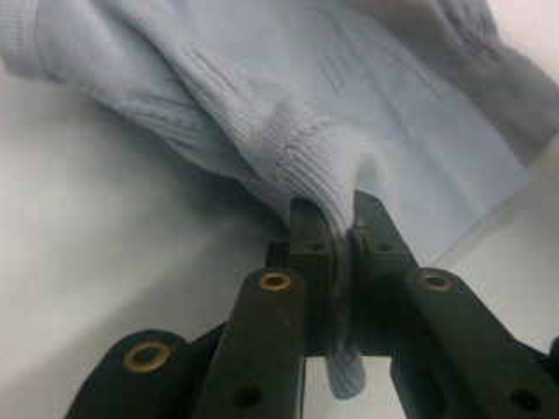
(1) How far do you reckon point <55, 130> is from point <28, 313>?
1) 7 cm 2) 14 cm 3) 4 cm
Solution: 1) 7 cm
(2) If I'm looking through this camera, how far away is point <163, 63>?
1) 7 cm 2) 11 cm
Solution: 2) 11 cm
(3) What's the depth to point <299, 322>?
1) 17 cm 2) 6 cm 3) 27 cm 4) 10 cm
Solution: 2) 6 cm
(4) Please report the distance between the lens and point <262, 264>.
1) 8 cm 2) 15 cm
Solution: 2) 15 cm
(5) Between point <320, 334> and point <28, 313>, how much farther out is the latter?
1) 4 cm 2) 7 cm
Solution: 1) 4 cm
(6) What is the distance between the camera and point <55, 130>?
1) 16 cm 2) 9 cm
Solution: 1) 16 cm
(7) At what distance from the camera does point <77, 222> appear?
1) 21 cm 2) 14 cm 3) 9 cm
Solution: 2) 14 cm
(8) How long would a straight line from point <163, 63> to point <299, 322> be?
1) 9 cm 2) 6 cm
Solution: 1) 9 cm
